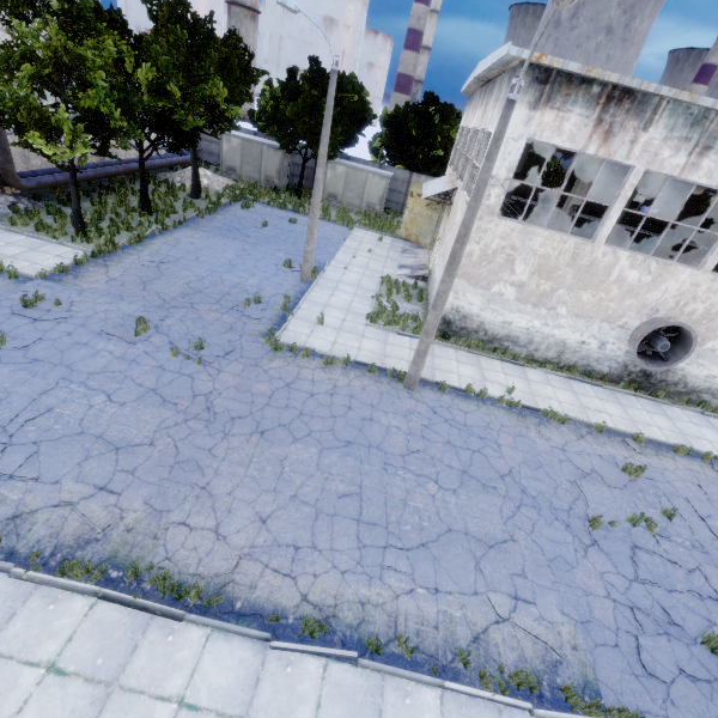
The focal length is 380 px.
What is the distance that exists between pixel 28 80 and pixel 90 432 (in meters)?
13.7

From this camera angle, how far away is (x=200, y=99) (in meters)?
20.0

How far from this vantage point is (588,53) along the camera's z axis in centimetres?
7446

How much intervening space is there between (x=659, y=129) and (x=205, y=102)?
19455 mm

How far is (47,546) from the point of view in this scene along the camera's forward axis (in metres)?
7.03

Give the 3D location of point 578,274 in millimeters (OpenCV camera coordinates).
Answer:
(8558, -3286, 14778)

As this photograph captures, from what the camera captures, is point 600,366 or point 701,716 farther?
point 600,366

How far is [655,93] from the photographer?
11.5m

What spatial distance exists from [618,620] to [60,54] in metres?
24.0

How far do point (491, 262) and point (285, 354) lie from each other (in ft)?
28.7

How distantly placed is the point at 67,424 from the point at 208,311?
659cm

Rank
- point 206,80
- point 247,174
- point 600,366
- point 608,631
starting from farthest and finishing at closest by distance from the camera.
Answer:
point 247,174 → point 206,80 → point 600,366 → point 608,631

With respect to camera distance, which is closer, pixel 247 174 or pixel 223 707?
pixel 223 707

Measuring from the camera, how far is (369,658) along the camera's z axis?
6584 millimetres

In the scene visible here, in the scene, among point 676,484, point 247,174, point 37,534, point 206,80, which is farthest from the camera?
point 247,174

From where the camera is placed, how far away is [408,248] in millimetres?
27625

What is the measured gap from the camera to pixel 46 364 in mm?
10768

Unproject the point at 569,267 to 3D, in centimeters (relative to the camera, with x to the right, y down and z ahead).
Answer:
(813, -354, 1469)

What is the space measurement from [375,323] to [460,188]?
27.6 feet

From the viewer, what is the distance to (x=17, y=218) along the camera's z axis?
18.0 m

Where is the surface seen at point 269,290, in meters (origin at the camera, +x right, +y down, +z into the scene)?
(-4.02, -3.12, 17.42)

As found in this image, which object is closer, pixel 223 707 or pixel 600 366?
pixel 223 707

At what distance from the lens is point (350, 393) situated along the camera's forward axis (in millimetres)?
12495
